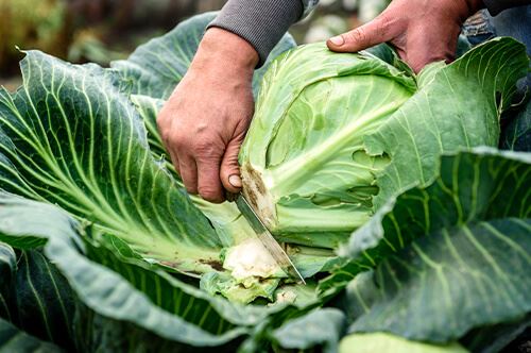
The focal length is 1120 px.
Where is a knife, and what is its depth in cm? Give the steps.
Location: (268, 239)
Edge pixels: (237, 198), (303, 283)
Span in pixels = √((303 - 237)² + (283 - 198)²) = 108 px
True span ≈ 11.1 cm
Depth = focal length · true span / span in pixels = 1120 · 11.1 / 108 = 115.1 cm
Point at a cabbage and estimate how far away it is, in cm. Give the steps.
Location: (361, 134)
Edge pixels: (244, 183), (523, 66)
Span in pixels = √((523 - 244)² + (183 - 66)²) = 303 px
True span ≈ 30.6 cm
Depth = focal length · true span / span in pixels = 1120 · 30.6 / 303 = 113.1 cm
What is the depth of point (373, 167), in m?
1.115
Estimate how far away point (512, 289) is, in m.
0.905
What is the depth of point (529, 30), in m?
1.337
